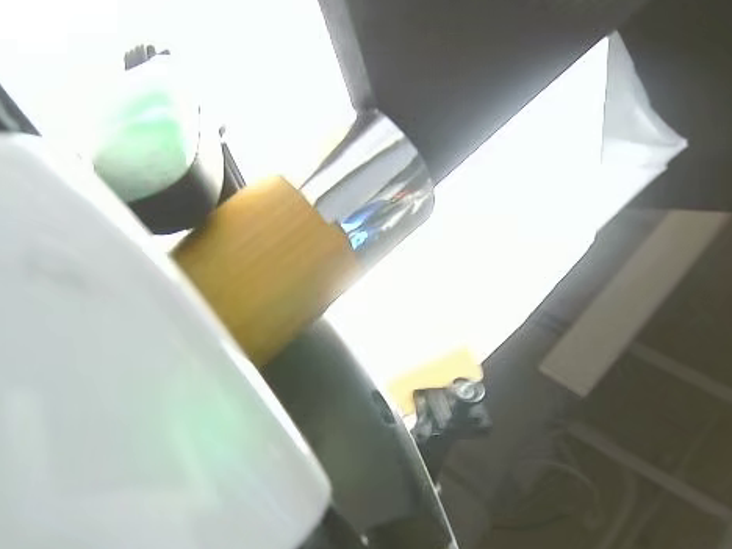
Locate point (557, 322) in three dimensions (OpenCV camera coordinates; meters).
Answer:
(0.778, 0.201, 2.148)

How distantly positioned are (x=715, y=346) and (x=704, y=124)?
1.791m

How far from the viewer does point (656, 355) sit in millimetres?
2136

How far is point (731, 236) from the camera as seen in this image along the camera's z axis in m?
2.192

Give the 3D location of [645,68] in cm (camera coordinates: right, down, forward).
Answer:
(30.6, -22.6, 60.4)

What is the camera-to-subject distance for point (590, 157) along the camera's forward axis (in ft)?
2.058

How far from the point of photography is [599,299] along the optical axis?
2.150 metres

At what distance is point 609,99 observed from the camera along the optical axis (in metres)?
0.598

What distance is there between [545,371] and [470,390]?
1957mm

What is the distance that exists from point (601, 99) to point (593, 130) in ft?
0.115

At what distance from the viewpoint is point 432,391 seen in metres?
0.332

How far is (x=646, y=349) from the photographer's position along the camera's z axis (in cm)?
214.2

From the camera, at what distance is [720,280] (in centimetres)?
215.9

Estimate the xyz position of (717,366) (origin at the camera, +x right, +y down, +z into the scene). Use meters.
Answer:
(1.414, 0.371, 2.091)

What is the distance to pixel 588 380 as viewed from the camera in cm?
211.6
